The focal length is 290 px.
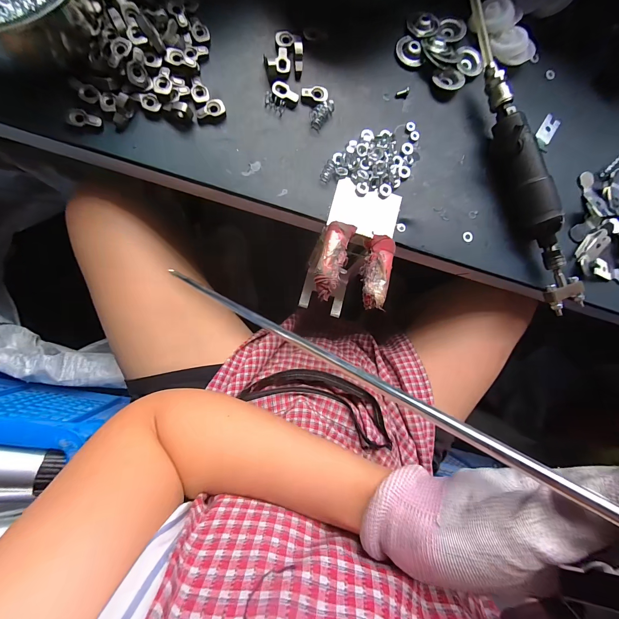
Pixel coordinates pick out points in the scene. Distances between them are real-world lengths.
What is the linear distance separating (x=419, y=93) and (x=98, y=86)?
1.129 ft

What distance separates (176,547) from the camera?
0.158 metres

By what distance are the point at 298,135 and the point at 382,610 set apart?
0.391 metres

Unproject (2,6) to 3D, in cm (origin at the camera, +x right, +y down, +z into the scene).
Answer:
(-26.9, -26.5, 25.3)

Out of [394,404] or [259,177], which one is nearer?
[259,177]

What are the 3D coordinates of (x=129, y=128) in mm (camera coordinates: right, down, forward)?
(-180, -182, 290)

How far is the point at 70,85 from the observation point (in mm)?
275

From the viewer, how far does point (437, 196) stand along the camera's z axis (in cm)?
34.0

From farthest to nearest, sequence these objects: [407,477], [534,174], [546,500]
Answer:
[534,174] > [407,477] > [546,500]

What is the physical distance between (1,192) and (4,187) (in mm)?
10

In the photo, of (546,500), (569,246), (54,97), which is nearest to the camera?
(546,500)

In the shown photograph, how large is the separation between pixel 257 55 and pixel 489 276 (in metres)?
0.372

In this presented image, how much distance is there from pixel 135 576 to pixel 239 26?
1.550ft

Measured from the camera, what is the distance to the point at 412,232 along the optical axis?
1.084 ft

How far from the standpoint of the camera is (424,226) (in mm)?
332

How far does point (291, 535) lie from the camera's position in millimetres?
181

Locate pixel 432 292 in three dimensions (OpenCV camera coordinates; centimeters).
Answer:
(30.9, -4.3, 72.5)

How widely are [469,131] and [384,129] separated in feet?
0.376

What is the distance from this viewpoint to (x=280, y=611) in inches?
5.41

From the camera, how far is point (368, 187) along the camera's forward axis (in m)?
0.318

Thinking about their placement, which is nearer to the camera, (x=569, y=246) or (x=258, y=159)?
(x=258, y=159)

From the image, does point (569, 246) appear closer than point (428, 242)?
No

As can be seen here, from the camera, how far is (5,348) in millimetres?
457
